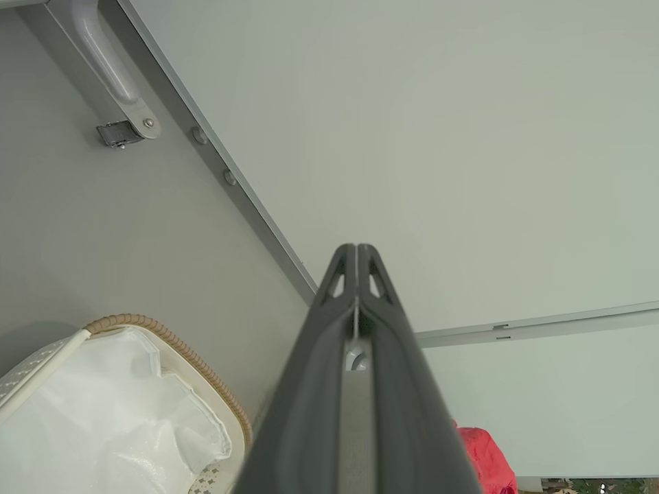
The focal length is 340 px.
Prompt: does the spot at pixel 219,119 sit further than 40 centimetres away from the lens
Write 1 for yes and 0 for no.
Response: 1

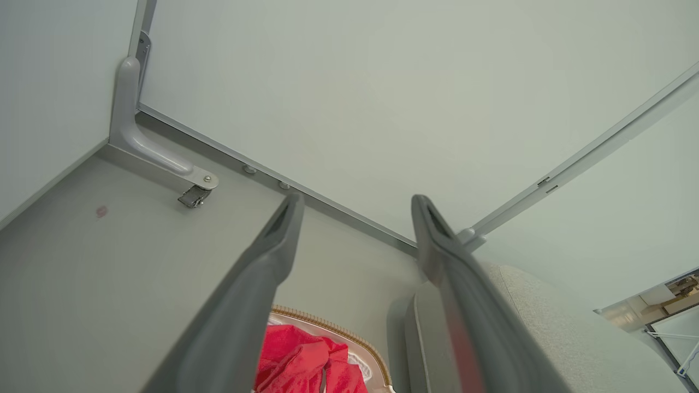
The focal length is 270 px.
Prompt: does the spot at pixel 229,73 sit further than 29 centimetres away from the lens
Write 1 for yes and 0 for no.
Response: 1

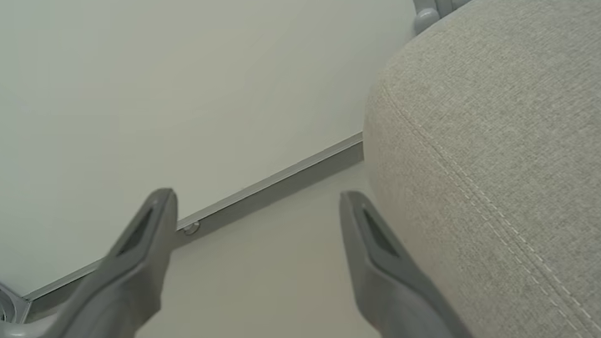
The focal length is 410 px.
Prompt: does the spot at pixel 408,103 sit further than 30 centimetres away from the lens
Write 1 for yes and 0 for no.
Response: 1

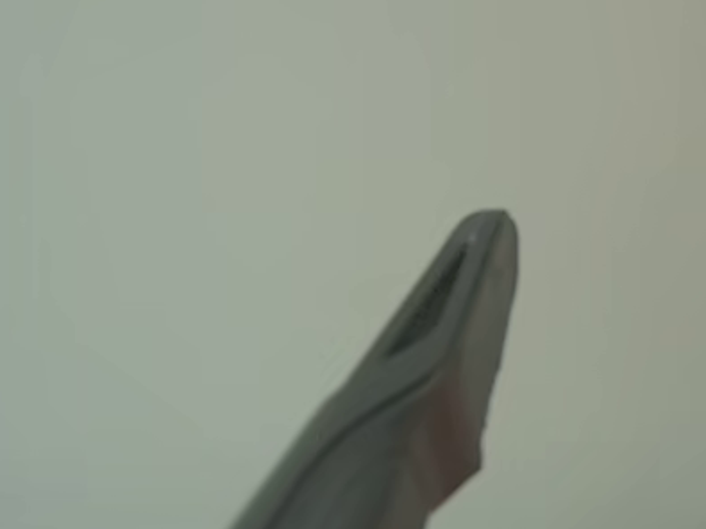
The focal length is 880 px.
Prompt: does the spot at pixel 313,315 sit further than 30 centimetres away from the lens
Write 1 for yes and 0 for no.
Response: 1

